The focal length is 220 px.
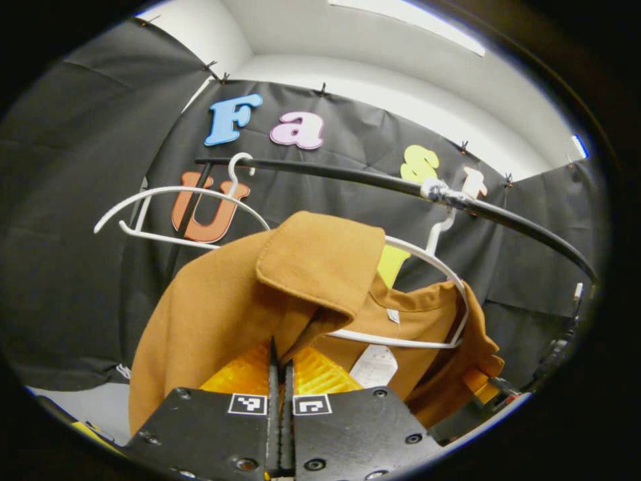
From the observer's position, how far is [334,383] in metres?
0.08

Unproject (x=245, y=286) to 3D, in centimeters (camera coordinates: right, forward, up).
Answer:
(-4.9, 13.2, -3.5)

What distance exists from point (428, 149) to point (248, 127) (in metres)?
0.78

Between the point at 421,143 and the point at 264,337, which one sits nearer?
the point at 264,337

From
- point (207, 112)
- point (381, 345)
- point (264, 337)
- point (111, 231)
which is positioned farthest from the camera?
point (207, 112)

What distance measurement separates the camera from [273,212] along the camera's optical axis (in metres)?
0.73

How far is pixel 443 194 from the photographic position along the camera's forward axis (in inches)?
7.20

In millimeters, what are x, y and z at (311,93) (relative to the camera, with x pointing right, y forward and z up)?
(-2, 804, 808)

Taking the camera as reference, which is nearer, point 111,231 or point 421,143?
point 111,231

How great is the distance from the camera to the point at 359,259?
0.12 m

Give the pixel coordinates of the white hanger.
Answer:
[433,257]

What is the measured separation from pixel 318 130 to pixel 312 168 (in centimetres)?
65.0

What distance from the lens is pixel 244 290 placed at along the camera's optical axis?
0.430ft

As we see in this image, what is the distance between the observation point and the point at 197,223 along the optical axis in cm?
67.9

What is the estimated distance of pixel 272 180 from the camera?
2.418 ft

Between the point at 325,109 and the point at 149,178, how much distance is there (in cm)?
85.4

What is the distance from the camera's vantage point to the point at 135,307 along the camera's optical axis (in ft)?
2.08

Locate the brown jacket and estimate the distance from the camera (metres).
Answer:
(204, 314), 0.123 metres

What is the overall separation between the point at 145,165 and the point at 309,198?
0.71 meters
